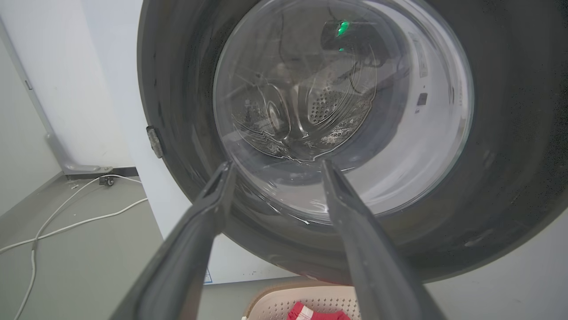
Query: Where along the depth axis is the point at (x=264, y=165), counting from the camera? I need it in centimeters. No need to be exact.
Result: approx. 43 cm
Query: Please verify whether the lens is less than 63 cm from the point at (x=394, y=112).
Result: yes
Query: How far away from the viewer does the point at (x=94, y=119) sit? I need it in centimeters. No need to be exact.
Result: approx. 90 cm
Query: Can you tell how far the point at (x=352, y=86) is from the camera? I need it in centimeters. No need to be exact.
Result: approx. 38 cm
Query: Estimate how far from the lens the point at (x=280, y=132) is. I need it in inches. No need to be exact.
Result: approx. 16 in
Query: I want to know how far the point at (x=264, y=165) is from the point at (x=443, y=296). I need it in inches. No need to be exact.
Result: approx. 23 in
